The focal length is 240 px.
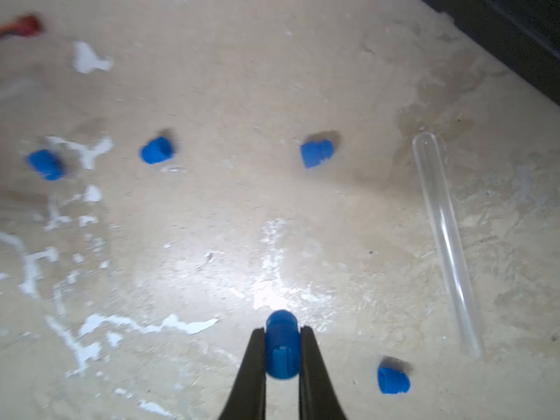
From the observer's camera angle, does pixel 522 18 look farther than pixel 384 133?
No

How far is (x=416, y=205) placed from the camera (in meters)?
0.166

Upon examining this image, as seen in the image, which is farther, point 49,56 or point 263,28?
point 49,56

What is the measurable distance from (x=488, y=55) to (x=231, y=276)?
224 millimetres

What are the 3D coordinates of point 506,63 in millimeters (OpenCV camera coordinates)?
(135, -81, 141)

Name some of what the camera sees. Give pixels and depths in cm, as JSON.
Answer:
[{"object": "test tube", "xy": [447, 239], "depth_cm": 16.7}, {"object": "blue stopper", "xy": [281, 349], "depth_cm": 8.4}]

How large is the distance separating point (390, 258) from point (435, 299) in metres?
0.045

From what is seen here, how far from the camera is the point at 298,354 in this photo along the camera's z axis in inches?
3.28

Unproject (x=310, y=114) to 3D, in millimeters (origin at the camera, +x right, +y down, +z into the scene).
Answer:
(21, -62, 164)

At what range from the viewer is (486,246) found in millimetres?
165

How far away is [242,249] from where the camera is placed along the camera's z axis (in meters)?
0.189

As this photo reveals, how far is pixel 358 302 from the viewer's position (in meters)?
0.184

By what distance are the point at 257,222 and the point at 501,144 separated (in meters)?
0.170

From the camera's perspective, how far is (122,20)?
0.169 metres

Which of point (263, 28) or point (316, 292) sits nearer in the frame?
point (263, 28)

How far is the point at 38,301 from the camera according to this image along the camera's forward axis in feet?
0.740

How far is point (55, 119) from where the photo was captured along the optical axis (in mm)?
189

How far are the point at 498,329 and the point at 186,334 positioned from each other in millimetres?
248
